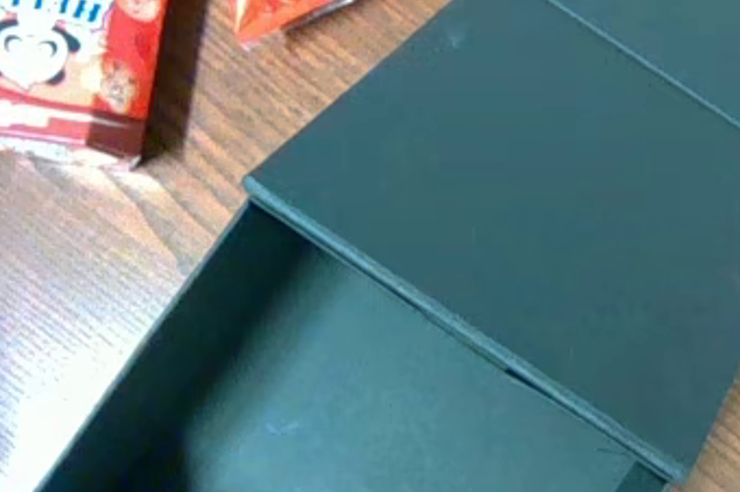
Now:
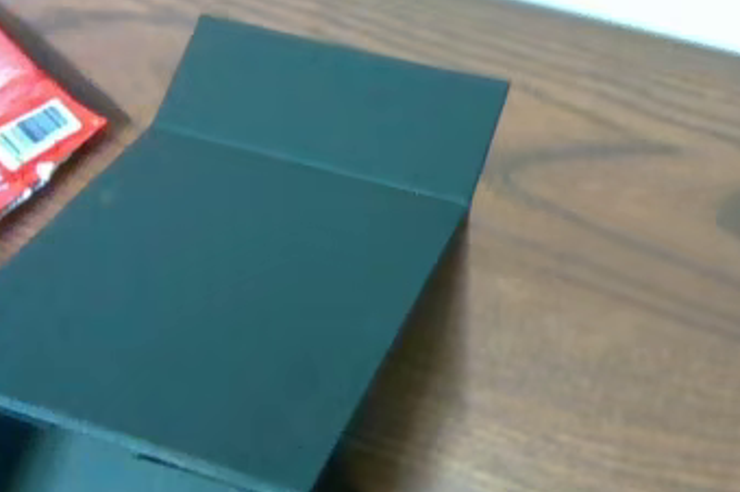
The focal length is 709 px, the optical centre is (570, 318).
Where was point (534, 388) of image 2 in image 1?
out of view
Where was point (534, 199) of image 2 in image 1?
out of view
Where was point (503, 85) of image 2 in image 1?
out of view
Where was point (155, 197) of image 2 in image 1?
[506, 59]
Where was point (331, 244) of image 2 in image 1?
[693, 183]
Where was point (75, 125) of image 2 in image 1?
out of view
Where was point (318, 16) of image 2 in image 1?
out of view
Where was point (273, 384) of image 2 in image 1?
[649, 332]
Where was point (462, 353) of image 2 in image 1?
out of view
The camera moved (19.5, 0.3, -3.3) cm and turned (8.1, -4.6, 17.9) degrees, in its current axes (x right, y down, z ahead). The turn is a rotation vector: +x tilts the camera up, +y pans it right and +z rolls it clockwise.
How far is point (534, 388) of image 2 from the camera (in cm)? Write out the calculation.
Match in image 1: out of view, so can't triangulate
Estimated depth: about 37.1 cm
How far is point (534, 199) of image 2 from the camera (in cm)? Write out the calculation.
Match in image 1: out of view, so can't triangulate
Estimated depth: about 39.4 cm
